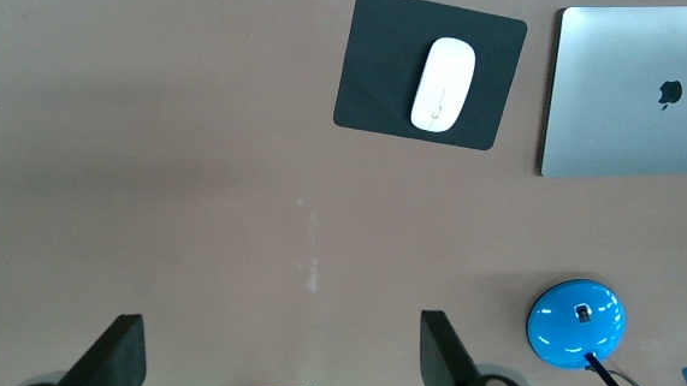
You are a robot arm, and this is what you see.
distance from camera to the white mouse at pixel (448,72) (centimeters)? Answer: About 53.9 cm.
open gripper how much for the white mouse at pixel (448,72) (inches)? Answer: About 2.2 in.
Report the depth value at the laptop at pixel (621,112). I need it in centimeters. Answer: About 58.3 cm.
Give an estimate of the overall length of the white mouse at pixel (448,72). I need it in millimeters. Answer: About 111 mm.
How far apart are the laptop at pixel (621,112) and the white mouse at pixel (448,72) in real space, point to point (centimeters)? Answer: About 24.0 cm.
